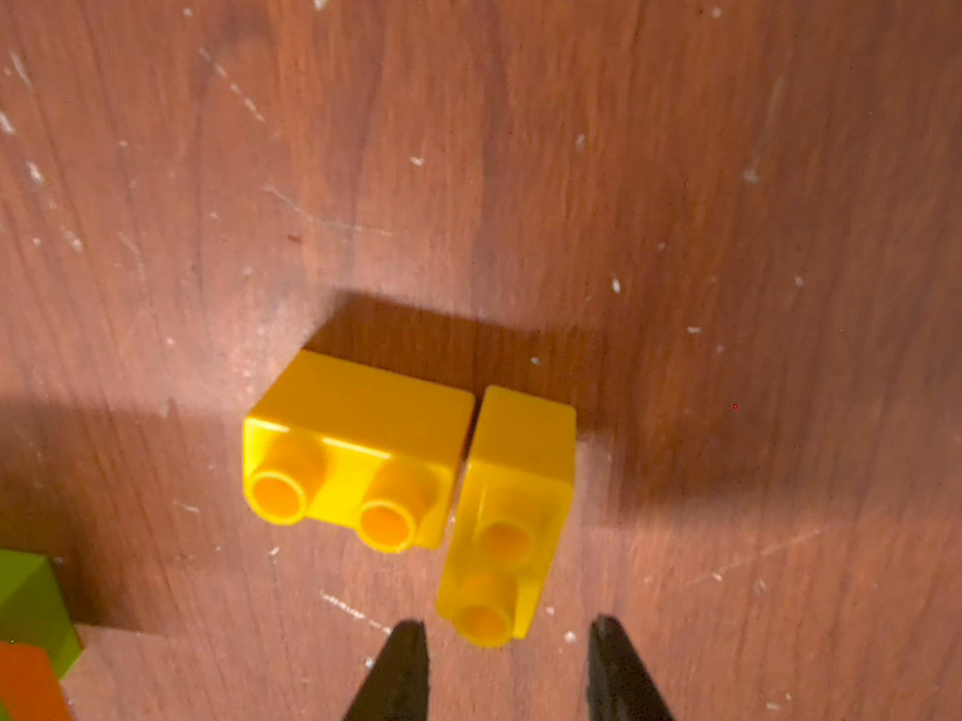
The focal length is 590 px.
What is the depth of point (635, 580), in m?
0.11
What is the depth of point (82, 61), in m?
0.09
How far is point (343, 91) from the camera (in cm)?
8.3
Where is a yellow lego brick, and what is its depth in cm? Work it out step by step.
Pixel: (350, 433)
Edges: (244, 426), (454, 478)
Apparent span = sqrt((454 - 244)**2 + (478 - 426)**2) = 216 px
Actual span ~ 3.0 cm
Distance = focal length * actual span / apparent span = 590 * 3.0 / 216 = 8.2 cm
